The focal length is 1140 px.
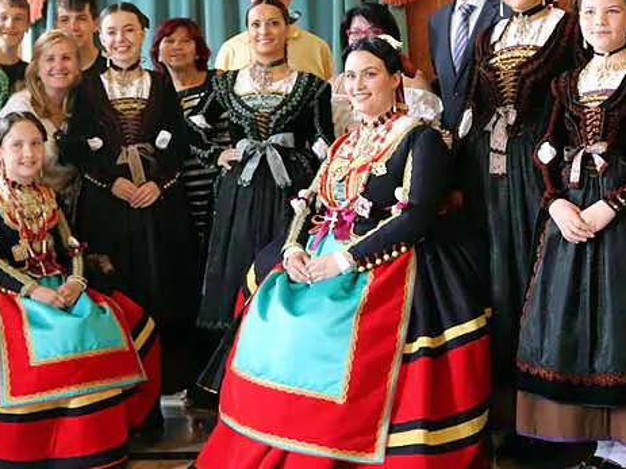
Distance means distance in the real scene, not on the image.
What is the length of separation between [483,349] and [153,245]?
4.04 ft

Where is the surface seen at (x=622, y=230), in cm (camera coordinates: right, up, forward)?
(83, 1, 314)

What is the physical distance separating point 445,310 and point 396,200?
35 cm

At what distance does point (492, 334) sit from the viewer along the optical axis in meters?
3.48

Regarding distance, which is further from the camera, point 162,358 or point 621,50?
point 162,358

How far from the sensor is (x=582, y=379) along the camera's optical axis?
3152mm

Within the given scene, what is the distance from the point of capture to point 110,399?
11.6 ft

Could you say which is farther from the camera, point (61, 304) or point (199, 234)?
point (199, 234)

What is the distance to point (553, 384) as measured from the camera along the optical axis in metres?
3.17

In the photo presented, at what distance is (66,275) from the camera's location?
365 cm

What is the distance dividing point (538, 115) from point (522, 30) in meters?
0.27

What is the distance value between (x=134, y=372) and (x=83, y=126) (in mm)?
917

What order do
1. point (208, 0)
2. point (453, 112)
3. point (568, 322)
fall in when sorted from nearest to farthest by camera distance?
point (568, 322)
point (453, 112)
point (208, 0)

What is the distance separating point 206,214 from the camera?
416 cm

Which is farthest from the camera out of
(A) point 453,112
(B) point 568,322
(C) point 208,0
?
(C) point 208,0

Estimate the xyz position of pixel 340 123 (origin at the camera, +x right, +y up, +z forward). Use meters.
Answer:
(0.10, 0.43, 4.42)

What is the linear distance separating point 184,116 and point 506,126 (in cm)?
122

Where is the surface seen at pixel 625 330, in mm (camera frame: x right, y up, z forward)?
(824, -251, 3107)

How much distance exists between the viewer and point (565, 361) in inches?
124

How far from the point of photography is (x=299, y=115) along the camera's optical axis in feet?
12.6

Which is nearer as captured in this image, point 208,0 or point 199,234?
point 199,234

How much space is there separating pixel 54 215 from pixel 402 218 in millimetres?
1146

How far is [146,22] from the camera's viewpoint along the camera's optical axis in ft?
13.3
